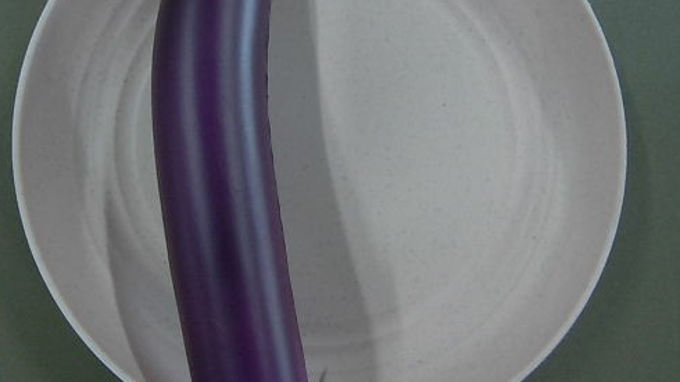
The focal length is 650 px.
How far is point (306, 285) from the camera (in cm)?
25.7
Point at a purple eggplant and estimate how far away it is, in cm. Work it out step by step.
Pixel: (221, 214)
Edge pixels: (160, 186), (274, 176)
Span in the image = √((274 - 160)² + (186 - 176)²) = 114 px
True span ≈ 4.0 cm
Distance = focal length × true span / span in the image = 650 × 4.0 / 114 = 22.8 cm
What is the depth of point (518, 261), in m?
0.26
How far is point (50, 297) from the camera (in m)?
0.26
